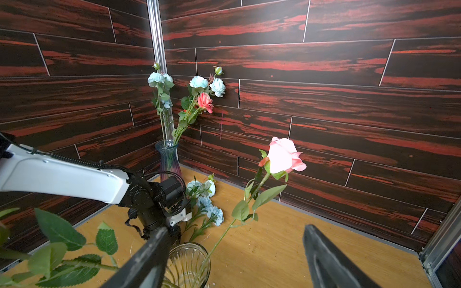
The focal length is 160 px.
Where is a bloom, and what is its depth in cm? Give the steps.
Position in the image: (284, 155)
Edge pixels: (279, 171), (293, 144)
Apparent size = √((293 - 279)² + (171 - 144)²) = 30 px
Physical size ≈ 4.7 cm
Depth = focal length · physical size / apparent size = 160 · 4.7 / 30 = 25.1 cm
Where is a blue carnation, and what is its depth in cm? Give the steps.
Position in the image: (199, 81)
Edge pixels: (190, 81), (208, 82)
Apparent size = √((208 - 190)² + (82 - 81)²) = 18 px
Physical size ≈ 7.1 cm
Depth = focal length · physical size / apparent size = 160 · 7.1 / 18 = 63.1 cm
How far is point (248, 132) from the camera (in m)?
0.720
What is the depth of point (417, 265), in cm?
50.8
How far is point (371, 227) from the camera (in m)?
0.599
